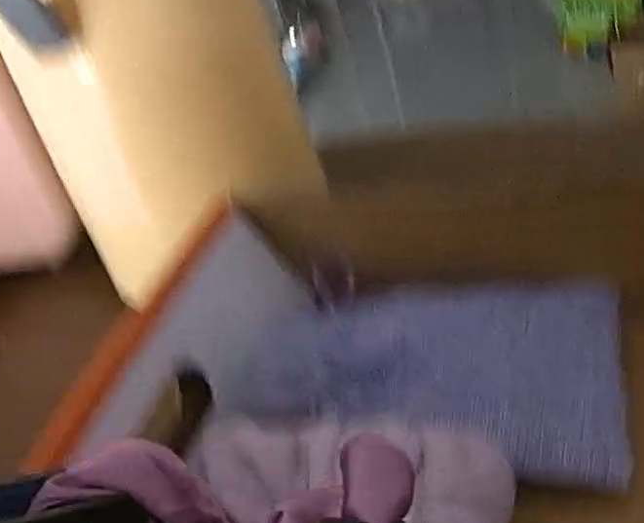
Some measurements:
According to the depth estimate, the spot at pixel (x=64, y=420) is 22.6cm from the camera.
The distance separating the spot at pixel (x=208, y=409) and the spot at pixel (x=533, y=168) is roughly 23.5cm.
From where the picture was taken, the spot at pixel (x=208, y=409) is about 26.4cm away.
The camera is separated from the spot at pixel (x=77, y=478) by 17.1cm.
